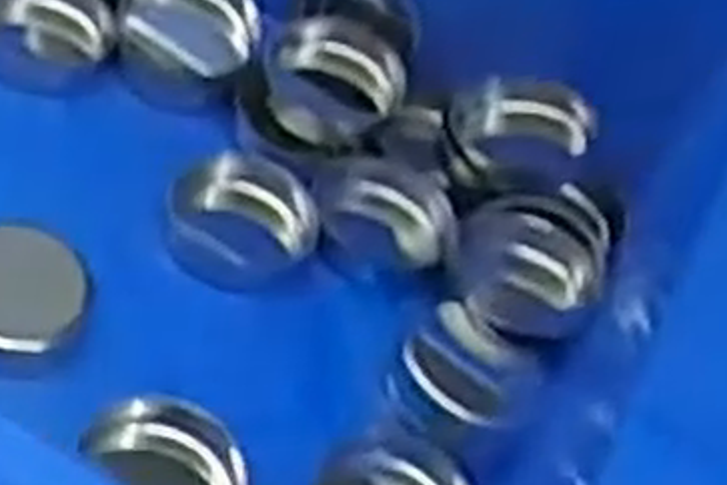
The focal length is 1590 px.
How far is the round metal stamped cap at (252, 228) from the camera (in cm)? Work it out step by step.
Endpoints: (166, 220), (318, 220)
Real size: about 3.1 cm
Size in the image = 318 - 166 = 152 px
Distance = focal length * real size / size in the image = 1590 * 3.1 / 152 = 32.4 cm
